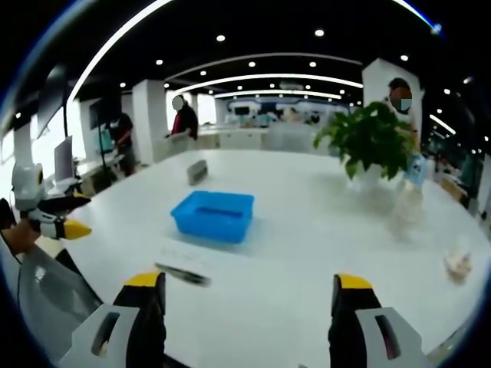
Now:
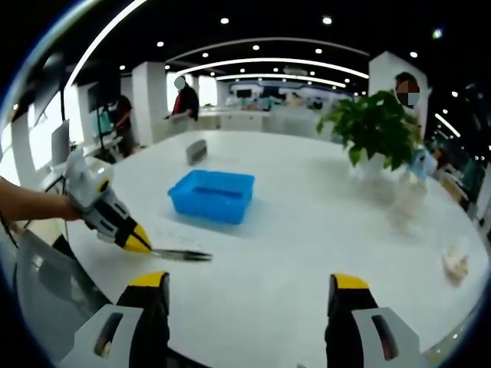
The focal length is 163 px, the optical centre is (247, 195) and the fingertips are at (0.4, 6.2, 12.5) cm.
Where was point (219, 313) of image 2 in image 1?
[221, 325]
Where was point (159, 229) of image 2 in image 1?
[163, 248]
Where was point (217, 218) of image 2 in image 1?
[219, 237]
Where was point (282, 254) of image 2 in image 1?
[283, 269]
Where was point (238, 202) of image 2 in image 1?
[239, 222]
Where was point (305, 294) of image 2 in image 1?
[306, 303]
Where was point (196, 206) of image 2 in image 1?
[198, 226]
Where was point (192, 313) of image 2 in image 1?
[195, 323]
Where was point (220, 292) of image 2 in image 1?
[223, 306]
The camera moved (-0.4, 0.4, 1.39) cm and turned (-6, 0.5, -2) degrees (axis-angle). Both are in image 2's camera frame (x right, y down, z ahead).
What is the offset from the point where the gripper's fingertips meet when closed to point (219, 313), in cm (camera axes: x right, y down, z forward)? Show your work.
Match in image 1: (221, 325)
Lens distortion: too large to triangulate
Depth ≈ 17.3 cm
Right of the camera ≈ -3.8 cm
Down from the camera ≈ 15.9 cm
Offset = (right, down, depth) − fingertips = (-3.8, 15.9, 17.3) − (0.4, 6.2, 12.5) = (-4.2, 9.7, 4.8) cm
Between the fingers? no
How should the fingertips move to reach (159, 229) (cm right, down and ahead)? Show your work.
Match in image 1: (163, 248)
Lens distortion: too large to triangulate
Depth ≈ 30.2 cm
Right of the camera ≈ -18.5 cm
Down from the camera ≈ 7.3 cm
Offset = (right, down, depth) − fingertips = (-18.5, 7.3, 30.2) − (0.4, 6.2, 12.5) = (-18.9, 1.1, 17.7) cm
Between the fingers? no
